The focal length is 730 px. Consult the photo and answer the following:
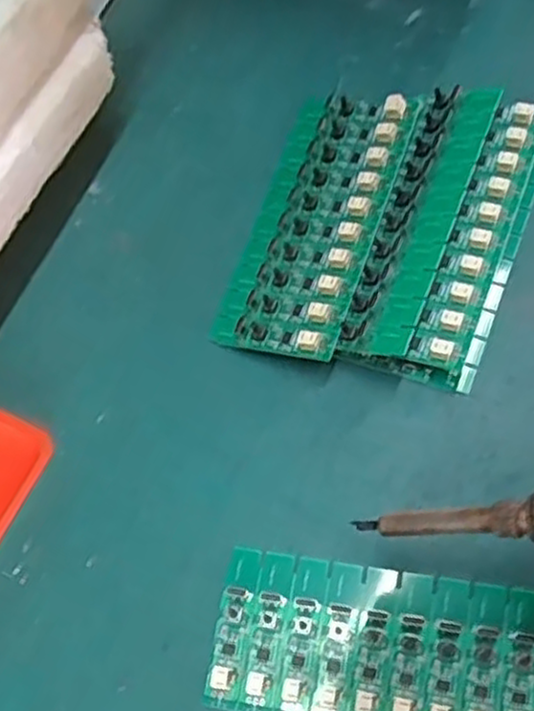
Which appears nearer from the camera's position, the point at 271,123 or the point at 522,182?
the point at 522,182

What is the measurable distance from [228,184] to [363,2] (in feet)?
0.421

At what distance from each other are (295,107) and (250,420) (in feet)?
0.554

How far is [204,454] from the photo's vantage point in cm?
31.7

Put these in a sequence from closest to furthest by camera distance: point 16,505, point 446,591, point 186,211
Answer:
1. point 446,591
2. point 16,505
3. point 186,211

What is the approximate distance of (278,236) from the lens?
0.346m

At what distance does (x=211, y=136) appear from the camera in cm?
38.7

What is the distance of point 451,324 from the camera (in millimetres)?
310

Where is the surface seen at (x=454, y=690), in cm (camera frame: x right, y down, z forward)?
(7.1, 12.8, 26.0)

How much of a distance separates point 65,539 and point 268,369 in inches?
4.53

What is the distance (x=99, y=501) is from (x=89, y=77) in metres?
0.192

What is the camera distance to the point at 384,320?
310mm

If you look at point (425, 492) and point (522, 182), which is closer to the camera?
point (425, 492)

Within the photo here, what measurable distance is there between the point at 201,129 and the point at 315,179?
0.073 metres

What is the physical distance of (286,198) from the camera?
0.356 m

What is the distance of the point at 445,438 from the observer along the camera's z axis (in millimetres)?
304

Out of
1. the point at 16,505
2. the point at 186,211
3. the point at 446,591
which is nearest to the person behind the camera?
the point at 446,591

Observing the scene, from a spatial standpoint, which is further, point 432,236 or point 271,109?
point 271,109

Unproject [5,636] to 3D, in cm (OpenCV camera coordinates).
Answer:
(-10.8, 11.7, 29.0)

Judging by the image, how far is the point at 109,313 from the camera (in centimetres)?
34.7

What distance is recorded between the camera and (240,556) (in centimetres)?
29.4

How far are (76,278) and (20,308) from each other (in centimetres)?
3.1

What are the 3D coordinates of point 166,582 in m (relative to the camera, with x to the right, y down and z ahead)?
(-0.042, 0.095, 0.295)
